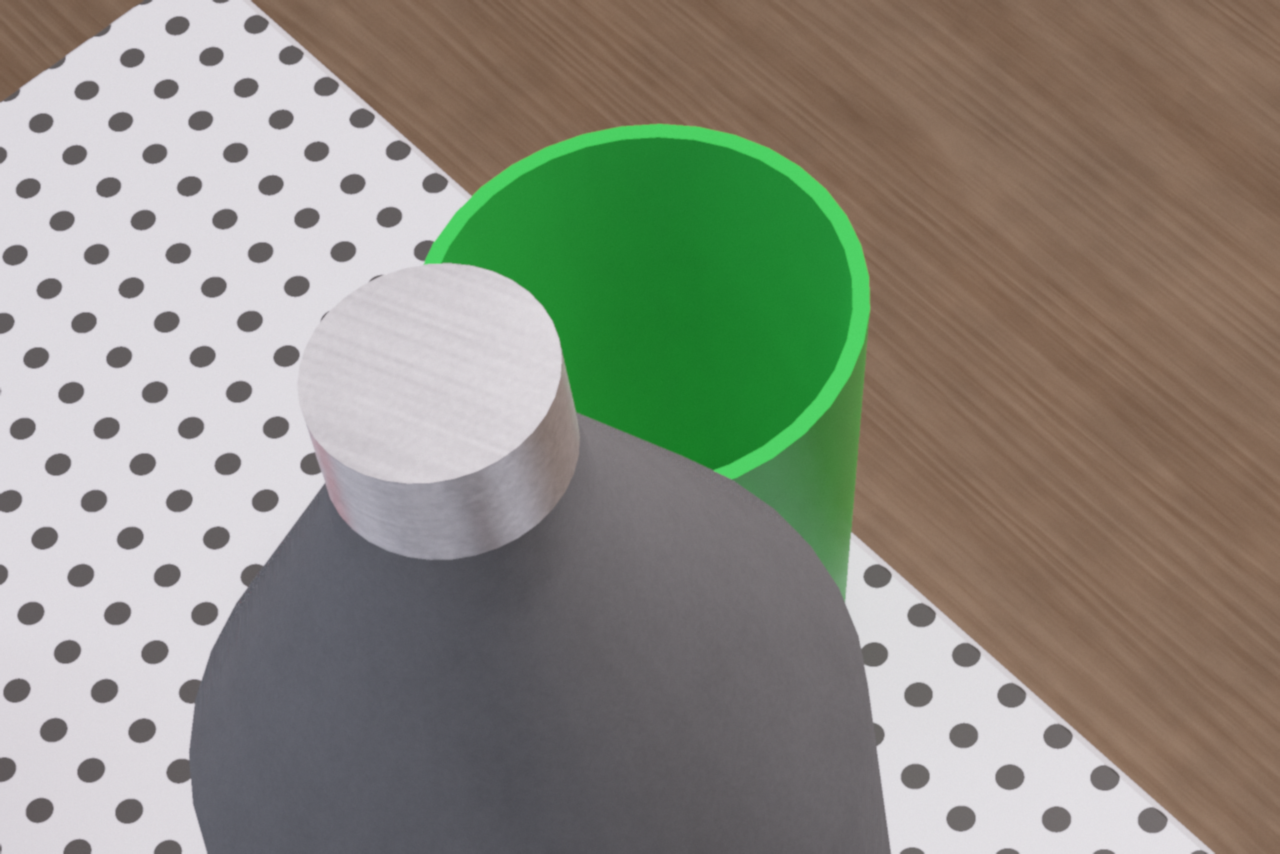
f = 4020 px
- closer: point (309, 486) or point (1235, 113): point (309, 486)
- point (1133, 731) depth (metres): 1.8
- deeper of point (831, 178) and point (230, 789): point (831, 178)
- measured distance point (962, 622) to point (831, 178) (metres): 0.3
